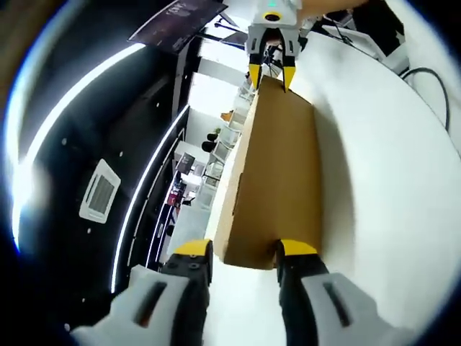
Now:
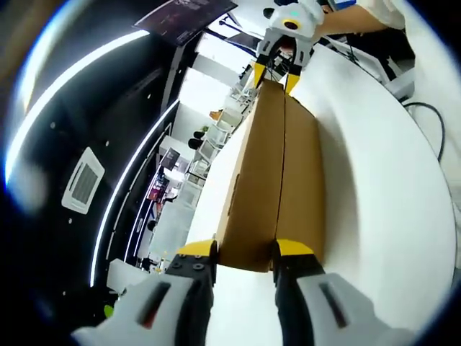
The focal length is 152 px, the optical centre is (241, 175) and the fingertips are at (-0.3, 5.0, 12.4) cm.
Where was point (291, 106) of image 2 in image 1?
[287, 99]
